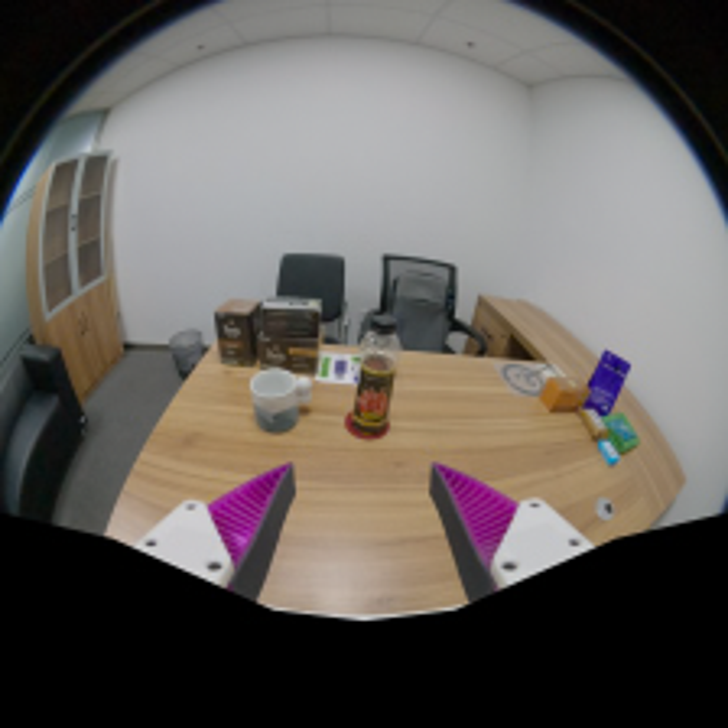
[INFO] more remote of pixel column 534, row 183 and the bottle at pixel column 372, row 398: pixel column 534, row 183
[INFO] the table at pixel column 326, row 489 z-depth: 42.7 centimeters
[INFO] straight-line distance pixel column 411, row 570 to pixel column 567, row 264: 172.0 centimeters
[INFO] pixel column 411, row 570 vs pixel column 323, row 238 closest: pixel column 411, row 570
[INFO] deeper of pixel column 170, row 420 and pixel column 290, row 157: pixel column 290, row 157
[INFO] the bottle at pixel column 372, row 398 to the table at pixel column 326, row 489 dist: 17.5 centimeters
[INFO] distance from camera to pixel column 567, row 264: 128.3 centimeters
